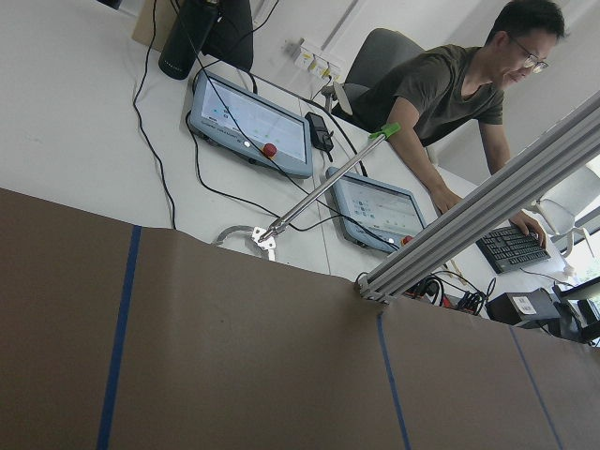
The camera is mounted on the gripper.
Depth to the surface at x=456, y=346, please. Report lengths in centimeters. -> 79 cm
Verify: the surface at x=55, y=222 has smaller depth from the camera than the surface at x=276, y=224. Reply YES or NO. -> YES
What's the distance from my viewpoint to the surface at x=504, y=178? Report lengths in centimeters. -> 55 cm
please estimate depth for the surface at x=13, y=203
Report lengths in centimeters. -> 49 cm
